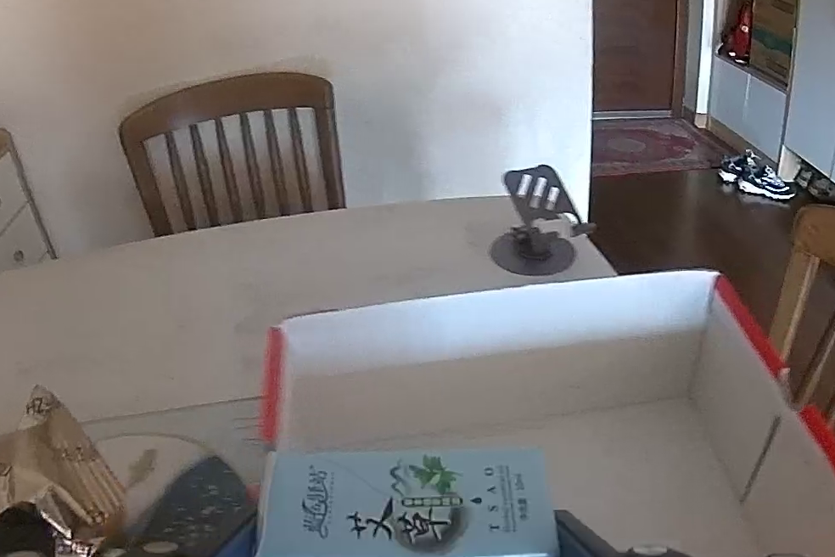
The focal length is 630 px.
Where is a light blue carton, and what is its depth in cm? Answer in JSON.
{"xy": [359, 529], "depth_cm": 12.6}
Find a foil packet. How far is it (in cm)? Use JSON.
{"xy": [47, 464], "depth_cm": 17.3}
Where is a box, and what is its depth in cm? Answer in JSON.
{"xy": [773, 4], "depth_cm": 190.9}
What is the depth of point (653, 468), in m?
0.38
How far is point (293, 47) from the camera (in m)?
1.12
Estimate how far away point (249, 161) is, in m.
1.24
